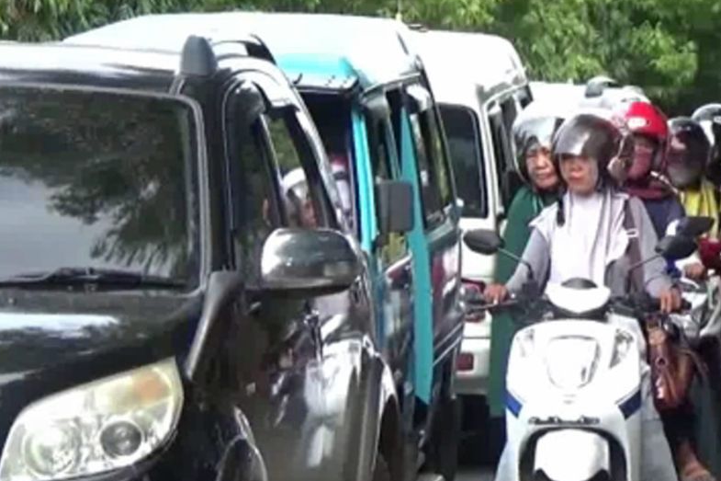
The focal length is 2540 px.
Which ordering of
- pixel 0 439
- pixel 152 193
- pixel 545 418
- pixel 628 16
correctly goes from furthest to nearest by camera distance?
pixel 628 16 → pixel 545 418 → pixel 152 193 → pixel 0 439

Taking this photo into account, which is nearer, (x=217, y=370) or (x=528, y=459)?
(x=217, y=370)

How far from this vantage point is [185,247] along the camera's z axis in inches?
254

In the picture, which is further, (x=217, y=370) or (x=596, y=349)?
(x=596, y=349)

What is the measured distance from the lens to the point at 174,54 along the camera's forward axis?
7323mm

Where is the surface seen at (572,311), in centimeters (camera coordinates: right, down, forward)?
(79, 26, 944)

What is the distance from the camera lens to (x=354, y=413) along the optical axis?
25.5 ft

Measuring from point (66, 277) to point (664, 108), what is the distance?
40436mm

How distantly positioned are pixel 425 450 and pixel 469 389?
2432 millimetres

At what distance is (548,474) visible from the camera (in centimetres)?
914

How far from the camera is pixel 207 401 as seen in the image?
5.95m

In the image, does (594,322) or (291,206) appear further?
(594,322)

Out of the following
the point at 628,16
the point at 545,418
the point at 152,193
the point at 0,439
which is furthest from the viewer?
the point at 628,16

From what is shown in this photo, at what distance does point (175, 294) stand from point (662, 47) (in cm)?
3734

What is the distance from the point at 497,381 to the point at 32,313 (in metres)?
5.10

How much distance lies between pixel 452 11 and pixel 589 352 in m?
20.2

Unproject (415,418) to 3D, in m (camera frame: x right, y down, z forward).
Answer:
(0.24, 0.77, 10.97)

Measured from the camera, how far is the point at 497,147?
1486 centimetres

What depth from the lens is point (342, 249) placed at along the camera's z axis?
22.0 ft

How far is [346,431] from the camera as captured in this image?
766 cm

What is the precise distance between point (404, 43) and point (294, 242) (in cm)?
559

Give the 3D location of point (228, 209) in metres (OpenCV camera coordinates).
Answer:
(-0.34, -0.08, 6.60)

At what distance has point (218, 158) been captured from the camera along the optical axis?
669 centimetres
